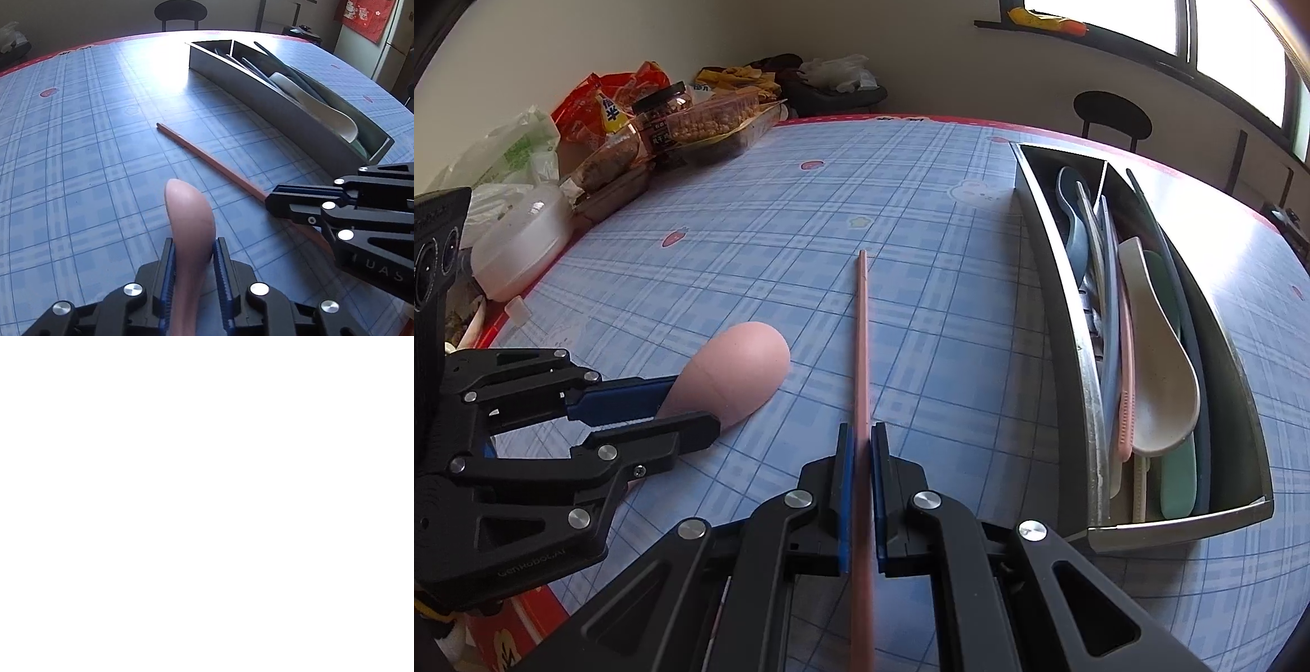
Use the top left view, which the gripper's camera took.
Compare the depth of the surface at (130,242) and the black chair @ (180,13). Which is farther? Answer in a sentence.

The black chair @ (180,13) lies farther out.

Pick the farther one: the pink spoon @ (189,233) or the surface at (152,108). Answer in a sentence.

The surface at (152,108) is deeper.

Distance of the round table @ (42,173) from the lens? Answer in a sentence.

It's 15.9 cm away.

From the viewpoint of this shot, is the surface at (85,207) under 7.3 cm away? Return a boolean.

False

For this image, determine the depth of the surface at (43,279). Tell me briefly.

10.3 cm, roughly.

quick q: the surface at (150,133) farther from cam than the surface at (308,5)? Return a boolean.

False

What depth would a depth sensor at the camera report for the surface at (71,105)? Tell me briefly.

Somewhere near 23.2 cm.

